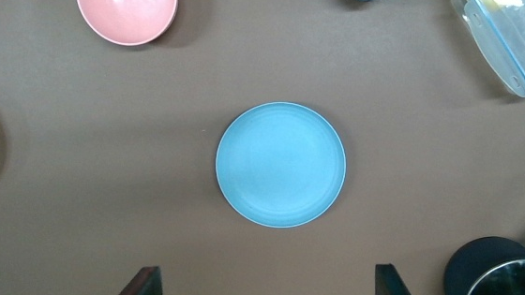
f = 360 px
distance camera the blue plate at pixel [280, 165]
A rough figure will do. Roughly 0.58 metres
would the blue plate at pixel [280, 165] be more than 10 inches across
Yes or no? No
